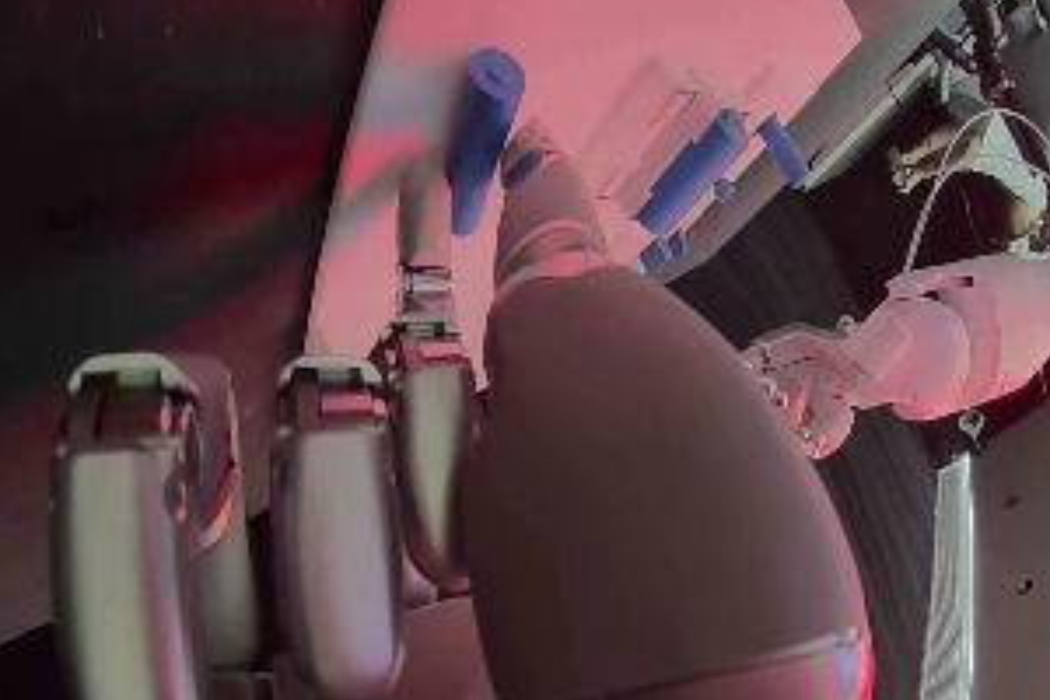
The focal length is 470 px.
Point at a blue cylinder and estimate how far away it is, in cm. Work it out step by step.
Location: (715, 152)
Edges: (643, 226), (740, 120)
Apparent span = √((740 − 643)² + (226 − 120)²) = 144 px
Physical span ≈ 5.9 cm
Distance = focal length × physical span ÷ apparent span = 470 × 5.9 ÷ 144 = 19.3 cm
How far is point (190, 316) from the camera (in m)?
0.12
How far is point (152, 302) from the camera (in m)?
0.10
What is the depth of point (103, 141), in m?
0.07
